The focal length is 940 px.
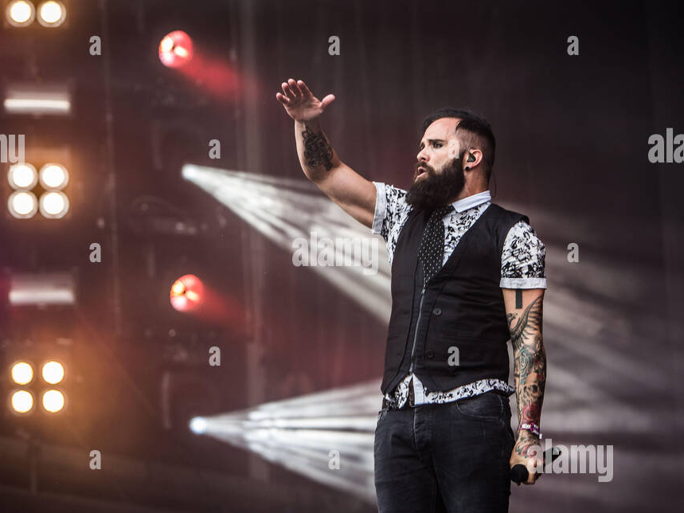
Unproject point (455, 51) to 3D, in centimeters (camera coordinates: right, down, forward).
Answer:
(63, -115, 532)

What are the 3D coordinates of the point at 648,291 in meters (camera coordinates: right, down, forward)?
(1.71, 0.20, 5.26)

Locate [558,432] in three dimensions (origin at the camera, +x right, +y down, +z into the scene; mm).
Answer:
(1206, 982, 5223)

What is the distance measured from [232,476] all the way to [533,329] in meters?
2.74

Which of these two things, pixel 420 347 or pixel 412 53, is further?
pixel 412 53

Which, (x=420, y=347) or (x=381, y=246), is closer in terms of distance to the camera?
(x=420, y=347)

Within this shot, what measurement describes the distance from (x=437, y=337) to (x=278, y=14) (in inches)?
113

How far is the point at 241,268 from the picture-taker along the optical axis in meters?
5.06

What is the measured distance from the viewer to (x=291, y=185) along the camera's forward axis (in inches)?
203

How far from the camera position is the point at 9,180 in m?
4.79

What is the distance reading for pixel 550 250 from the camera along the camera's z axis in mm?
5279

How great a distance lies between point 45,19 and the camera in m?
4.85

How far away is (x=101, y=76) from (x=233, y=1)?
812 mm

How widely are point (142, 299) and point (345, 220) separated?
1157 mm

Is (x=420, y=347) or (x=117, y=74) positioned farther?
(x=117, y=74)

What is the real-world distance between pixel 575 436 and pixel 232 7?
2.99 m

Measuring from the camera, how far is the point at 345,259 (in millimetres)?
5179

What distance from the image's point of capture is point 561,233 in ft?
17.6

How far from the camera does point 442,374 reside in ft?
9.15

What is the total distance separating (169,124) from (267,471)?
1.96 meters

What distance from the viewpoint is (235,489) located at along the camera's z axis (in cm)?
510
